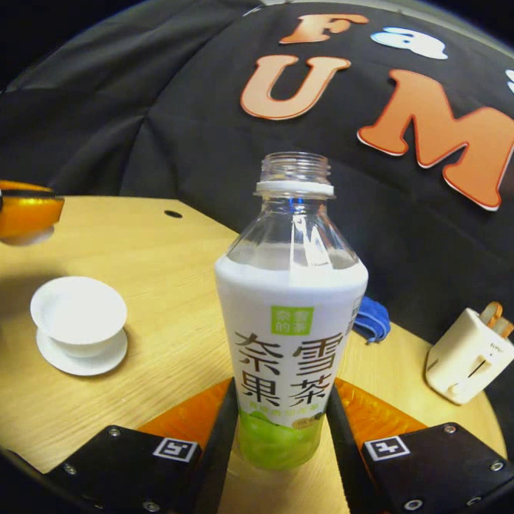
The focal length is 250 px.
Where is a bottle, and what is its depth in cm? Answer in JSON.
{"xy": [292, 273], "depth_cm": 7.4}
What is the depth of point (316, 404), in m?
0.102
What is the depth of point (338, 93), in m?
0.420
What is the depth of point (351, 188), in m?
0.495
